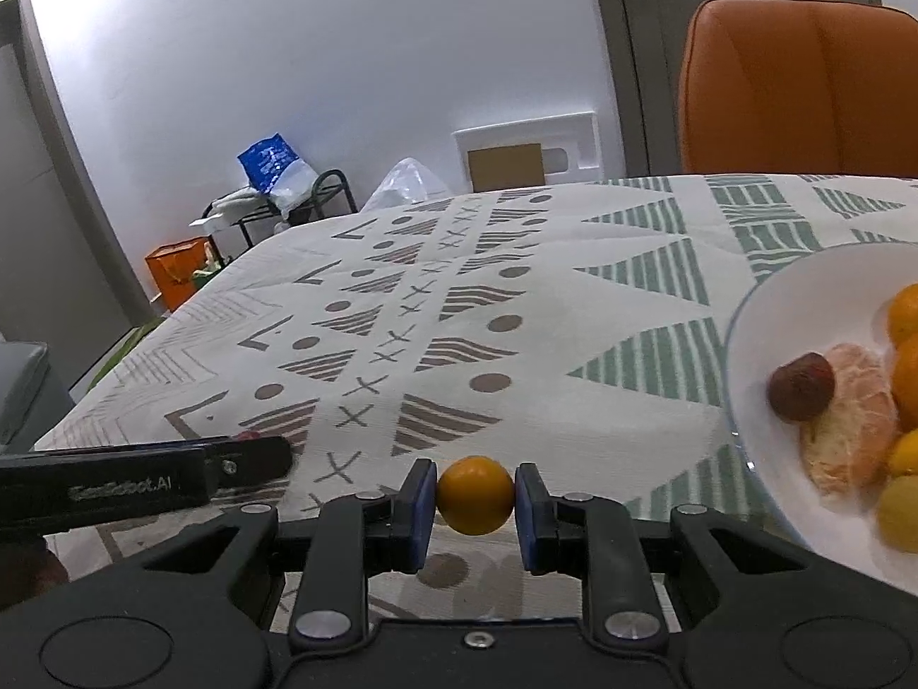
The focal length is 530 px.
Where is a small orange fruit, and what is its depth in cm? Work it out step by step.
Pixel: (475, 494)
Opposite edges: (474, 456), (474, 536)
Apparent span = 536 - 456 = 80 px
Real span ~ 2.0 cm
Distance from the camera = focal length * real span / apparent span = 530 * 2.0 / 80 = 13.2 cm
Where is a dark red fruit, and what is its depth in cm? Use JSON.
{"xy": [801, 387], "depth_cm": 15.4}
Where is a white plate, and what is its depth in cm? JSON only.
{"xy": [811, 297], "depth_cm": 19.2}
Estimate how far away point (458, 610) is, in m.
0.154
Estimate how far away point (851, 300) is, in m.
0.190
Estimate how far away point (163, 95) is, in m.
1.766
